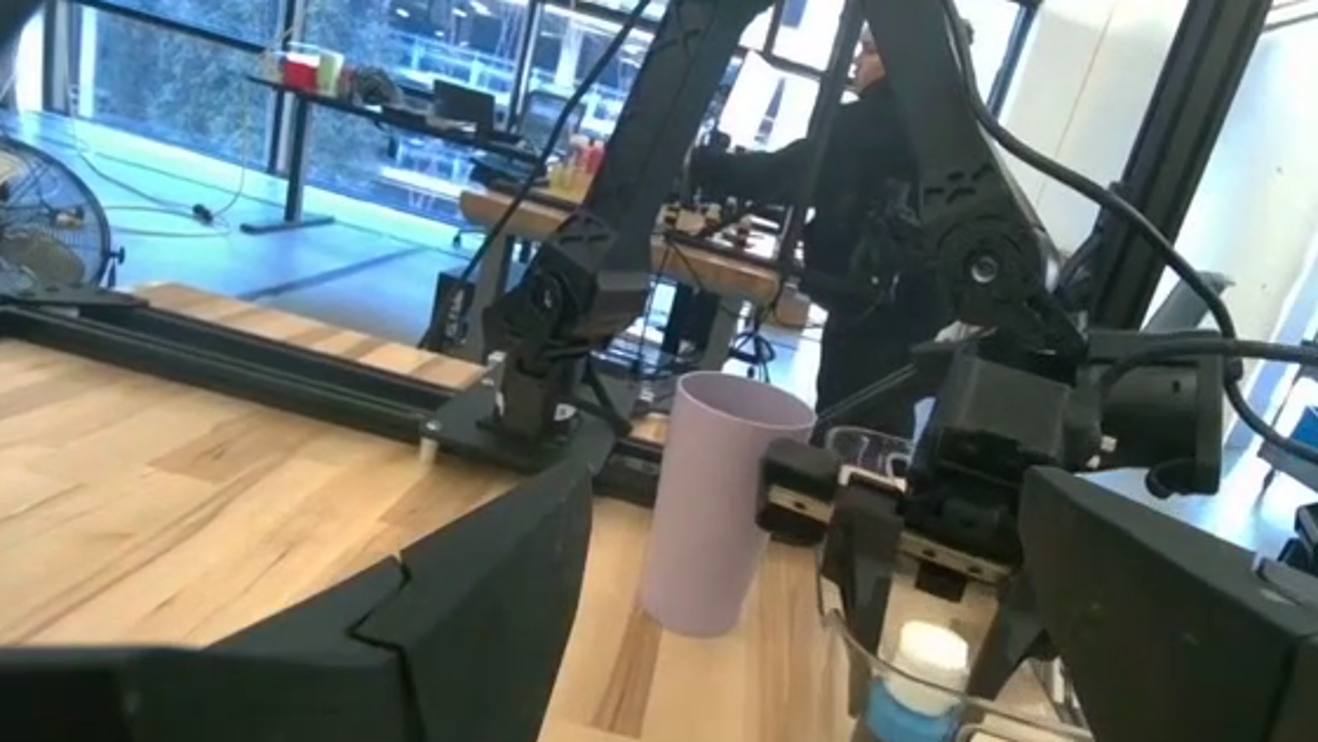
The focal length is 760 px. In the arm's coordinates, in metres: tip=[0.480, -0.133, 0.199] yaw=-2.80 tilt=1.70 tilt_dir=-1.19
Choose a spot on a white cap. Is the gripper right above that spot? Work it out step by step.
White cap: at (931, 656)
Where the gripper would land: below the picture
Gap right in the picture: about 0.087 m
Gap up in the picture: about 0.138 m
Picture right, in the arm's axes = (cos(yaw), sin(yaw)) = (cos(-2.80), sin(-2.80)) = (-0.942, -0.335)
Picture up, in the arm's axes = (-sin(yaw), cos(yaw)) = (0.335, -0.942)
Move = gap right * picture right + gap up * picture up = 0.087 * (-0.942, -0.335) + 0.138 * (0.335, -0.942) = (-0.036, -0.159) m
Target = tip + move = (0.480, -0.133) + (-0.036, -0.159) = (0.444, -0.292) m
Length of the move = sqrt((-0.036)^2 + (-0.159)^2) = 0.163 m
Lined up (within 0.02 m)? 0.163 >= 0.02, so no
